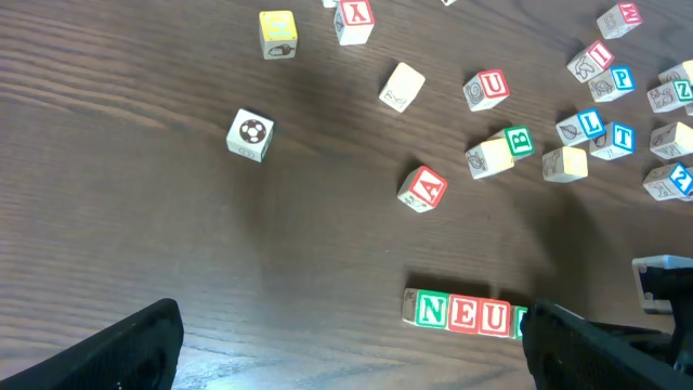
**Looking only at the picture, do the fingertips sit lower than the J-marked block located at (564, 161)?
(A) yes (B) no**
A

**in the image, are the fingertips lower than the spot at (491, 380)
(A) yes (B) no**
B

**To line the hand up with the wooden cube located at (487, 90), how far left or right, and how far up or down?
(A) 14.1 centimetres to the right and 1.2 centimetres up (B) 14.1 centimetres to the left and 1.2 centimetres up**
A

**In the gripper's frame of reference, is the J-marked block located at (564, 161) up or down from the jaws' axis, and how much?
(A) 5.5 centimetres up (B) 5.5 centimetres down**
B

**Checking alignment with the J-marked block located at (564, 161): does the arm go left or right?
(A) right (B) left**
A

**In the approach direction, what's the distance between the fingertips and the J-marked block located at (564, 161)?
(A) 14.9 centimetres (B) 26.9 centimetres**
B

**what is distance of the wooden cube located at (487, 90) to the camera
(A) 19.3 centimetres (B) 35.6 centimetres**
B

